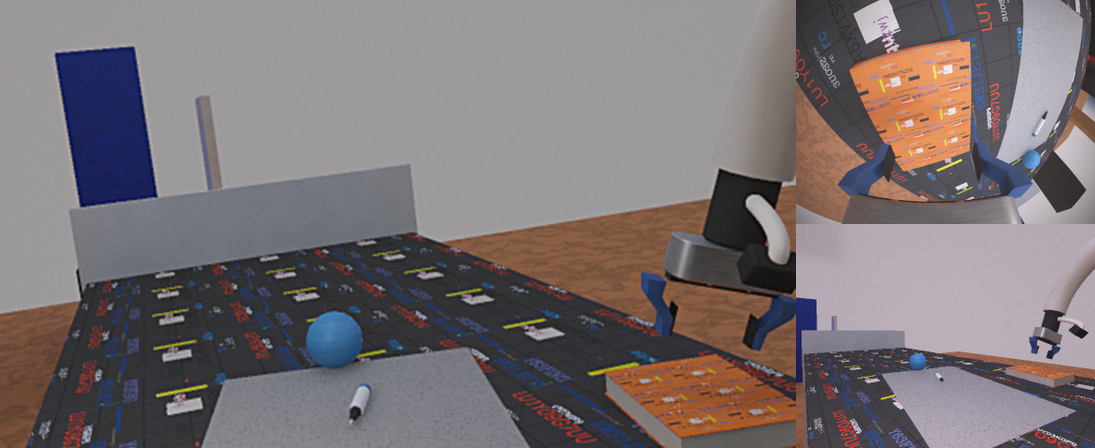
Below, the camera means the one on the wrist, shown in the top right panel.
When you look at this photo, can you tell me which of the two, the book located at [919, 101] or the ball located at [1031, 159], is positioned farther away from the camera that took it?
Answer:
The ball.
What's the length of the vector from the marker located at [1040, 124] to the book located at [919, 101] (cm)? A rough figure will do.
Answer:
34 centimetres.
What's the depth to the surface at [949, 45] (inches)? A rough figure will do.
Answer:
4 inches.
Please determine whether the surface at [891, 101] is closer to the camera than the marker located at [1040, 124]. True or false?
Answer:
True.
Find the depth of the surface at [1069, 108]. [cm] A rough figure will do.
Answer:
38 centimetres.
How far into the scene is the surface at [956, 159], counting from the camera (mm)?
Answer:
263 millimetres.
